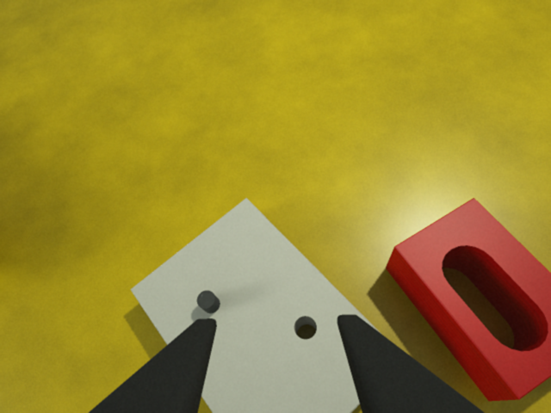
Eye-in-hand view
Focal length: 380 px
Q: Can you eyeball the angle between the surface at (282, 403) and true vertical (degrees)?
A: 90
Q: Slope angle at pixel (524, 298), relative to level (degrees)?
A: 89
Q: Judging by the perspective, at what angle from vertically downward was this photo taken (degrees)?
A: 29
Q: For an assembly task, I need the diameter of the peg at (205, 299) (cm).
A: 1
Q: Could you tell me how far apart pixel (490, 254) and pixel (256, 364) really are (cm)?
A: 12
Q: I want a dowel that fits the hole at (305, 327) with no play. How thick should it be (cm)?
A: 1
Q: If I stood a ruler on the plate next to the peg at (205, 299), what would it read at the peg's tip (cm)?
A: 1
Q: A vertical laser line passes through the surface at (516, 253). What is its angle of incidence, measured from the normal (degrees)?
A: 0
